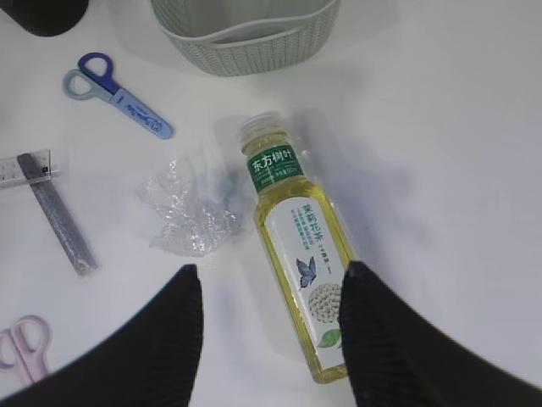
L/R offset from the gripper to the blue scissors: left by 5.3 inches
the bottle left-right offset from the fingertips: right by 0.9 inches
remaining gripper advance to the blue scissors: 11.8 inches
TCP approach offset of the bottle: 5.9 inches
